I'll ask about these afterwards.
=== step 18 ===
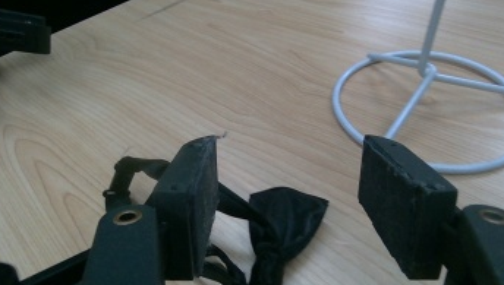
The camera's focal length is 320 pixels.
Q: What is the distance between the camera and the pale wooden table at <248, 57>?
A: 30.8 cm
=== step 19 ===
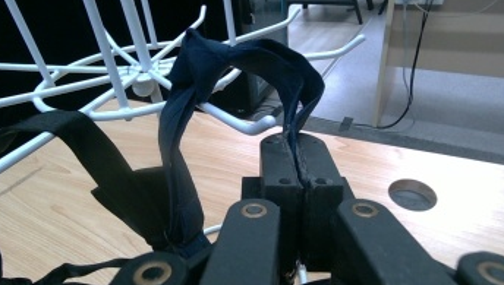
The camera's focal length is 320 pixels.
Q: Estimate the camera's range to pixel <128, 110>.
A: 12.1 cm
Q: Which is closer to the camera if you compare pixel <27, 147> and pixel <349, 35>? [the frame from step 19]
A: Pixel <27, 147>
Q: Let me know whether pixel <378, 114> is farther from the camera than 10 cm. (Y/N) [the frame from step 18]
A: Y
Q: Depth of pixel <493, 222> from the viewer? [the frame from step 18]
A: 6.2 cm
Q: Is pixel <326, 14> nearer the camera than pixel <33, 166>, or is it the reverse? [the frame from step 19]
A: Pixel <33, 166>
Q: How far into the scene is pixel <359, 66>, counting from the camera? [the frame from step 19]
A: 215.4 cm
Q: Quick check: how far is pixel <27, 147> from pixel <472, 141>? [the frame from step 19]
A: 166.5 cm
